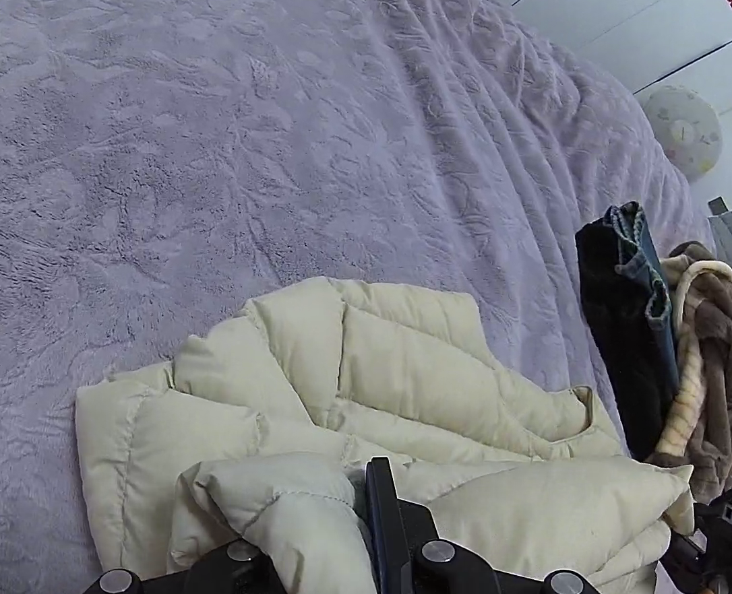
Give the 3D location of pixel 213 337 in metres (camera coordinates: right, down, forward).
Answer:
(-0.055, 0.014, 0.142)

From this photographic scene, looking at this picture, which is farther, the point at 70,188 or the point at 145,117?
the point at 145,117

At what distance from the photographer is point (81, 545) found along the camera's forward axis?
0.349 feet

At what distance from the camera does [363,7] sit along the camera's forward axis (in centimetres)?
40.6

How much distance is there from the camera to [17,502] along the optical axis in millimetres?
96

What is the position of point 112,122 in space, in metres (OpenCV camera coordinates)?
(-0.129, -0.099, 0.176)

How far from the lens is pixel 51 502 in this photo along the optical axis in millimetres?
106

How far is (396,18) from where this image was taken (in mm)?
432

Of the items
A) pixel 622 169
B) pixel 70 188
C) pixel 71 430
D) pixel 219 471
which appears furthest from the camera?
pixel 622 169

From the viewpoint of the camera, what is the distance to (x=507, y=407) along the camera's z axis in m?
0.24

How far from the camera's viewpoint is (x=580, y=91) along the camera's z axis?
654 mm

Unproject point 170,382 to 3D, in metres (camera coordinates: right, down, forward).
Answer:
(-0.069, 0.028, 0.133)

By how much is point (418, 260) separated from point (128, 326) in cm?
18.6

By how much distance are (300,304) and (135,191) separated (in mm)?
99

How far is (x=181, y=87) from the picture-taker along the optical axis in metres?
0.21

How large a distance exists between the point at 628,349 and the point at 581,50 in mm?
1863

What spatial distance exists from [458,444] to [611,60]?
2.19 meters

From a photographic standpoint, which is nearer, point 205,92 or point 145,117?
point 145,117

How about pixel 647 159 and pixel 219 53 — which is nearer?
pixel 219 53

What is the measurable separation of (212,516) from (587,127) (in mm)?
801

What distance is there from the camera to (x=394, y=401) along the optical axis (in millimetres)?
183

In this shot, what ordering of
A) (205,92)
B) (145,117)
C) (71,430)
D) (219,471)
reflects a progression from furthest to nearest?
1. (205,92)
2. (145,117)
3. (71,430)
4. (219,471)

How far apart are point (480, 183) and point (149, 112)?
0.28 m
